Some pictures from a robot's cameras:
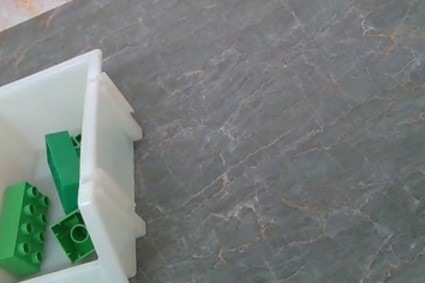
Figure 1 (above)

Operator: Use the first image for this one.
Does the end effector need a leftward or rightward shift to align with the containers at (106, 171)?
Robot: left
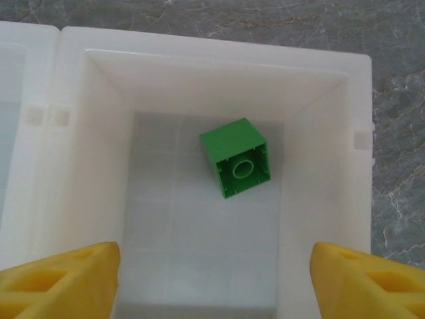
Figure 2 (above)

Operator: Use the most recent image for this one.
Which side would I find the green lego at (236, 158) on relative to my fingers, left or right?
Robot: right
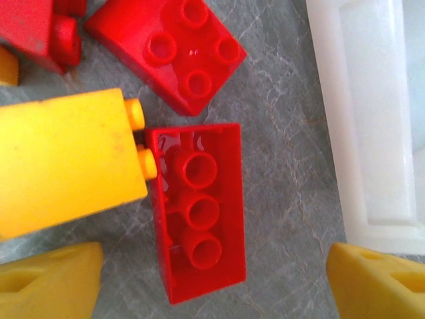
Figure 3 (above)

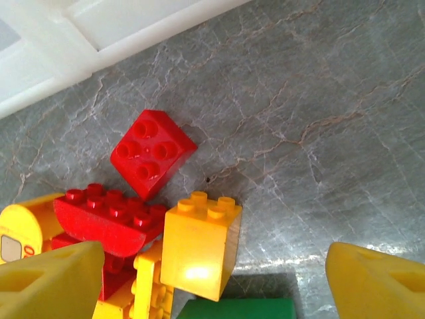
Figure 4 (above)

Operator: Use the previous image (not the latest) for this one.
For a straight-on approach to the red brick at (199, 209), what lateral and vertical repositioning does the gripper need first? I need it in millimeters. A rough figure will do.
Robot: left: 6, up: 13
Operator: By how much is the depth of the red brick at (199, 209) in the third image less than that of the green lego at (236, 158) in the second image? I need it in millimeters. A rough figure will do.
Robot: 49
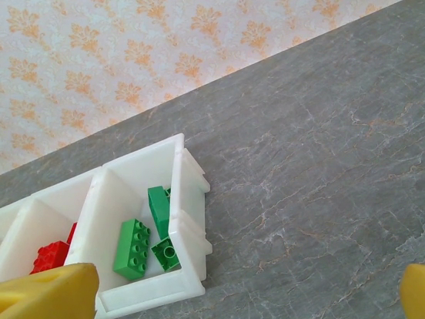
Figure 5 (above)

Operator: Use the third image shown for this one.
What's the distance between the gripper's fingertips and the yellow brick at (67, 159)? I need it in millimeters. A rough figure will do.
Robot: 58
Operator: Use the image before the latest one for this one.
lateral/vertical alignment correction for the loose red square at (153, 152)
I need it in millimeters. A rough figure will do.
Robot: left: 33, up: 15
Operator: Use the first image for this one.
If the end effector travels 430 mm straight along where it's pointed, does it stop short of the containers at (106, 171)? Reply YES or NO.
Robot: NO
